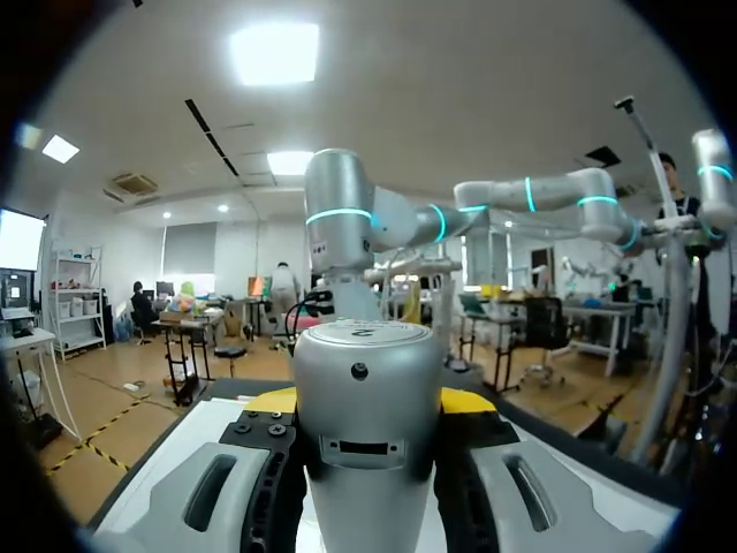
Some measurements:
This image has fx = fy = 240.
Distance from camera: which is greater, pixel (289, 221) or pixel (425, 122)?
Pixel (289, 221)

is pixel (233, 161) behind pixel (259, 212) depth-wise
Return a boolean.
False

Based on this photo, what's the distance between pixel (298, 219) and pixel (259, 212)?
Approximately 2.7 ft

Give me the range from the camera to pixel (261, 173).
Approximately 9.9 ft

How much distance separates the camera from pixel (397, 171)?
Approximately 10.5 ft

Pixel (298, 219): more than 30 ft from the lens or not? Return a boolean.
False

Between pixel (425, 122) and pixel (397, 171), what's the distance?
Approximately 3.8 ft

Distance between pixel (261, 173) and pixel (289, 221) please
Approximately 4.8 ft

